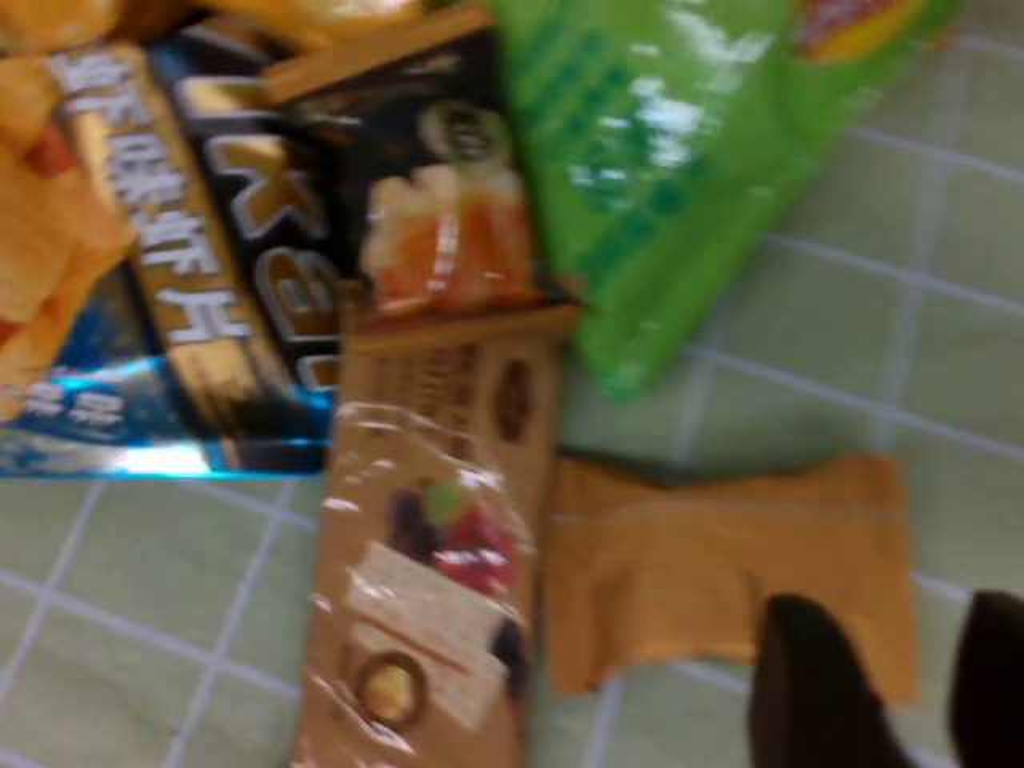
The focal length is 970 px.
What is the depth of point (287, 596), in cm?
25.3
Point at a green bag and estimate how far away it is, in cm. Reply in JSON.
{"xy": [677, 119], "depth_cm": 22.7}
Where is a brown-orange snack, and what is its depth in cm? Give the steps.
Location: (660, 575)
Edges: (544, 583), (909, 577)
Span in the image = sqrt((909 - 544)^2 + (583 - 577)^2) = 365 px
True span: about 8.9 cm
Distance from the camera = focal length * true span / span in the image = 970 * 8.9 / 365 = 23.7 cm
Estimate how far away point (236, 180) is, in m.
0.245
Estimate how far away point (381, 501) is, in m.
0.239
